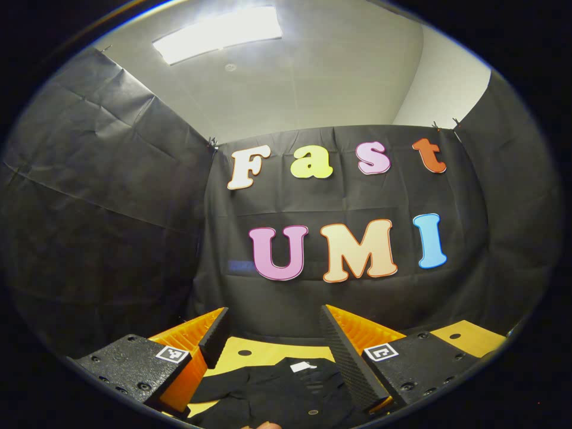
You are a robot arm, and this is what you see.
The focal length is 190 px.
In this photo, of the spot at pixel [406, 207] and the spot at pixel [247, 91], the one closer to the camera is the spot at pixel [406, 207].
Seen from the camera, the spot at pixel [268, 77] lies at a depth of 57.2 inches.
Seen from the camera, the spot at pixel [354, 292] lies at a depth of 28.7 inches.
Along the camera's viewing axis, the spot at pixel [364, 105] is 65.5 inches out.
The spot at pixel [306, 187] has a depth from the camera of 37.1 inches.
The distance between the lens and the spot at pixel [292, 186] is 38.1 inches.
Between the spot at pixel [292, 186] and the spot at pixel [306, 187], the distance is 2.9 inches.
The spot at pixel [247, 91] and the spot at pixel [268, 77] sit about 13.1 inches from each other.
